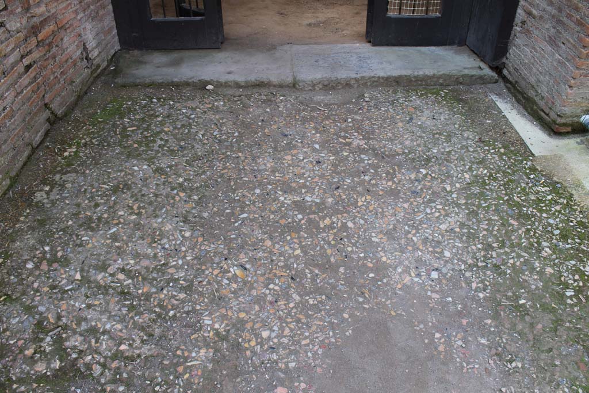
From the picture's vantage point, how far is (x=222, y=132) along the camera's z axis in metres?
3.70

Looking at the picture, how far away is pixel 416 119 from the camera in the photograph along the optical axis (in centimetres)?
385

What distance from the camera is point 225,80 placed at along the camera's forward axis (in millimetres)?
4246

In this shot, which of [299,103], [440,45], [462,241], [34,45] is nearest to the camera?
[462,241]

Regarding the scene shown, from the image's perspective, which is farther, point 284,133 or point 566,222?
point 284,133

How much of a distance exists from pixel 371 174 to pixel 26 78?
244cm

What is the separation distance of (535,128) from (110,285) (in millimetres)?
3220

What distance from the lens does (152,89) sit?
4.19 meters

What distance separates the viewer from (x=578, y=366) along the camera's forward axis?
86.4 inches

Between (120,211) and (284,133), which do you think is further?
(284,133)

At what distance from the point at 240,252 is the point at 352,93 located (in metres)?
2.14

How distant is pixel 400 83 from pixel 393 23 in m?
0.84

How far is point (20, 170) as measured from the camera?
10.3ft

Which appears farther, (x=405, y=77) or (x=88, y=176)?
(x=405, y=77)

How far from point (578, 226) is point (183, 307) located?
2.33m

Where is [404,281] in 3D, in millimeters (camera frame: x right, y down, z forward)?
(595, 457, 2588)

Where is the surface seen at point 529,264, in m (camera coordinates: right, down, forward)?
(1.30, 0.38, 2.65)

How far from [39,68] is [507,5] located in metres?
3.78

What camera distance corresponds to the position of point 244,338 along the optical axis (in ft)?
7.54

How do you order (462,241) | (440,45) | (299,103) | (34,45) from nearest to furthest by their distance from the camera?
(462,241), (34,45), (299,103), (440,45)

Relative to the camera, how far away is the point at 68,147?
3.40 meters

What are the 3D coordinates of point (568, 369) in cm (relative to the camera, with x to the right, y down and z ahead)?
(125, 79, 218)

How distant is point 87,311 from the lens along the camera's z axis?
2.36 meters
